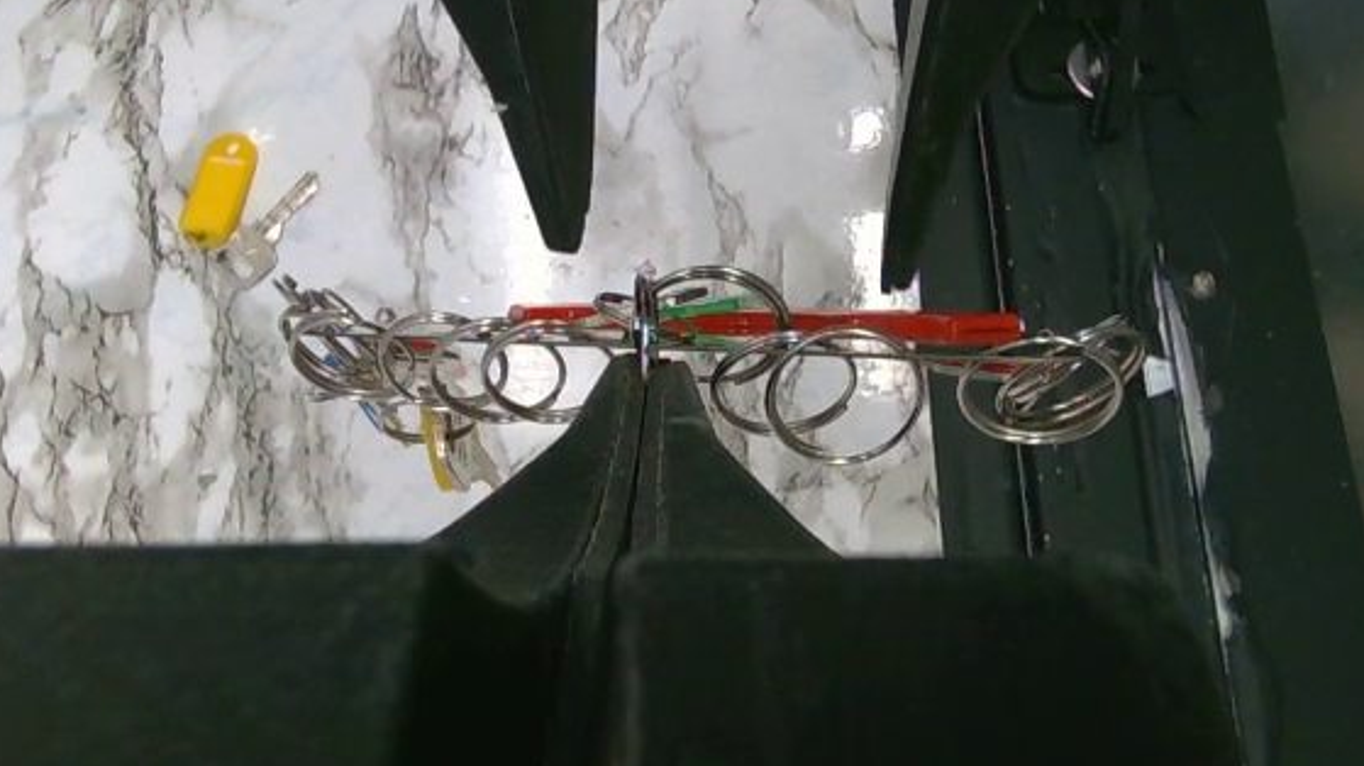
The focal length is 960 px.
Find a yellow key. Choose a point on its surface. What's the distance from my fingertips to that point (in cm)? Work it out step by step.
Where the fingertips would meet: pixel (651, 381), depth: about 14.9 cm
Yellow key: pixel (228, 164), depth: about 38.4 cm
Forward = object depth - fingertip depth = 38.4 - 14.9 = 23.5 cm
Right of the fingertips: about -18.1 cm
Down from the fingertips: about -5.7 cm
Distance = sqrt(forward^2 + right^2 + down^2) = sqrt(23.5^2 + (-18.1)^2 + (-5.7)^2) = 30.2 cm
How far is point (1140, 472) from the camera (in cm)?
36.5
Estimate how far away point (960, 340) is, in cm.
16.5
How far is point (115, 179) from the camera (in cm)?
38.4
